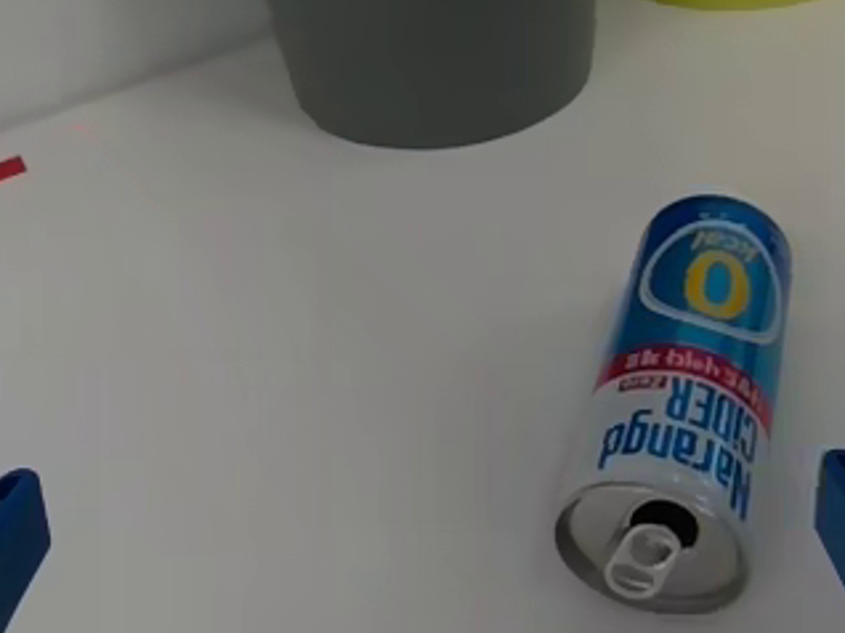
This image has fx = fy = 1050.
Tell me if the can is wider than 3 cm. yes
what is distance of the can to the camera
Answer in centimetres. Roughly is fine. about 28 cm
